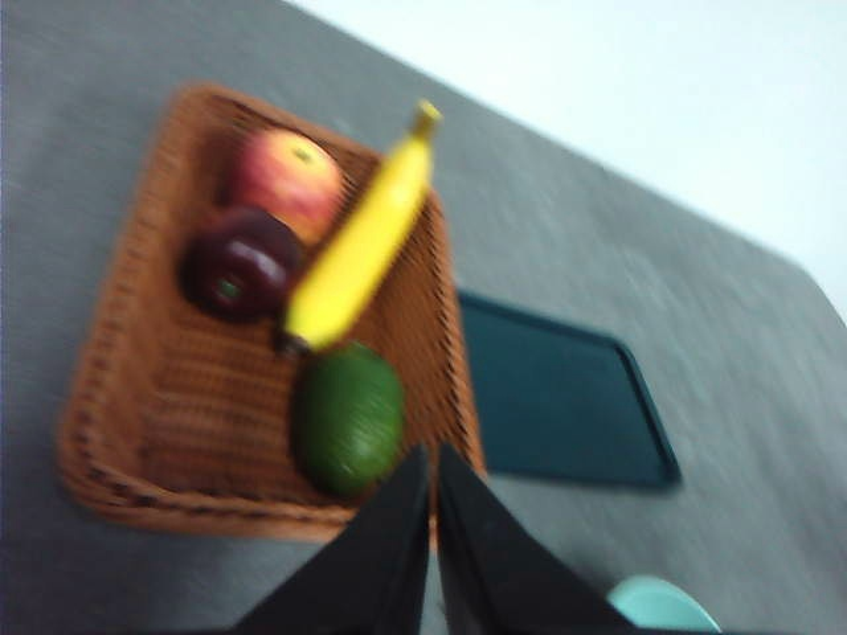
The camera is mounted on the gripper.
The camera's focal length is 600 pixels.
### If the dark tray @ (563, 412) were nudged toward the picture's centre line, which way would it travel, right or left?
Left.

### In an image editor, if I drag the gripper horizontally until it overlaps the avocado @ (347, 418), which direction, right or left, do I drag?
Left.

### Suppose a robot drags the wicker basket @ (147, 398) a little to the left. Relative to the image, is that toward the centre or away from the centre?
Away from the centre.

